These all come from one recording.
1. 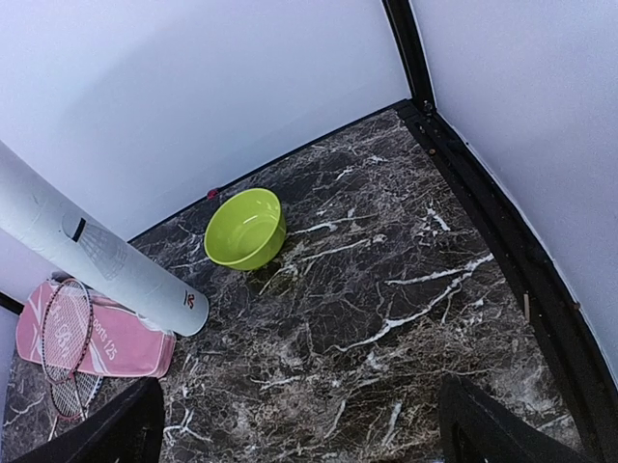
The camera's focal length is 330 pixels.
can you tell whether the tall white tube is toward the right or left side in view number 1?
left
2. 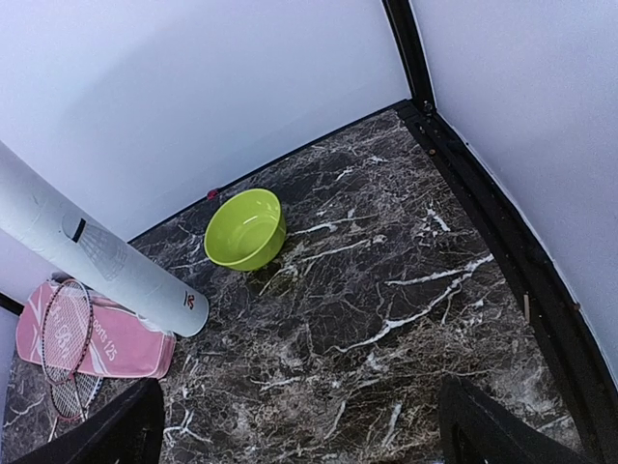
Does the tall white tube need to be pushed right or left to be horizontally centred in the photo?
right
